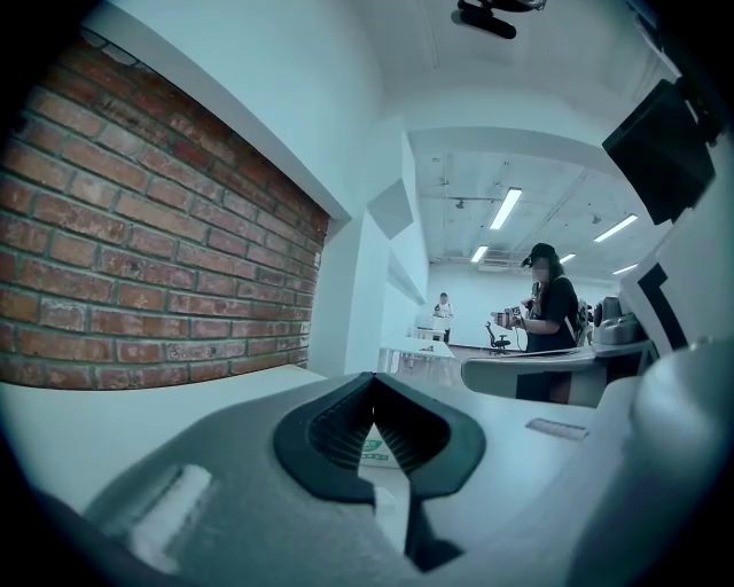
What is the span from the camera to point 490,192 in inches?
86.29

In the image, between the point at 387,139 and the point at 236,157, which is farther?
the point at 387,139

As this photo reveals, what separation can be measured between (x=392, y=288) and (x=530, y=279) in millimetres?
4446

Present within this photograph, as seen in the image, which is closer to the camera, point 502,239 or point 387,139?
point 387,139

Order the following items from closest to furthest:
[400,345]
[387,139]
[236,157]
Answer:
[236,157] < [387,139] < [400,345]

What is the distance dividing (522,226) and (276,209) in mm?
4315

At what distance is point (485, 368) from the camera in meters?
0.105

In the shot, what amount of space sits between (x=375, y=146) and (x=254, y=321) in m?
0.968

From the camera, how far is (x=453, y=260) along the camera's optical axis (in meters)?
4.374

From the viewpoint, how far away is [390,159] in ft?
2.303

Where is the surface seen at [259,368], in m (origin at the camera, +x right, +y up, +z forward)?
(-0.367, -0.259, 0.493)

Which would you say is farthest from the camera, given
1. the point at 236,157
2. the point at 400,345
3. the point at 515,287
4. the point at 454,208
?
the point at 515,287

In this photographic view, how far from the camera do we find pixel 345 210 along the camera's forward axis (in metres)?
0.677

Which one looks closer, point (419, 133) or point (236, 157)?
point (236, 157)

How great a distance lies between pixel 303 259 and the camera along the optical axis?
662mm

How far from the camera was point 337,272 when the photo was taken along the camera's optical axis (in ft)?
2.376

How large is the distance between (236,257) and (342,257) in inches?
16.10

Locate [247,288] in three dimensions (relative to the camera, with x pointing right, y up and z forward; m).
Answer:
(-0.362, 0.009, 0.449)

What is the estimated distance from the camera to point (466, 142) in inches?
31.86

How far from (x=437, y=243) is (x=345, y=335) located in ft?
13.912

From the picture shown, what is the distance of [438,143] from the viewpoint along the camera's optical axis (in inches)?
34.41

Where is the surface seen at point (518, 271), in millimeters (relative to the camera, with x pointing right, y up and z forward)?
(4056, 550, 3835)

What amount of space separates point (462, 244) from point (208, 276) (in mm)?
4789
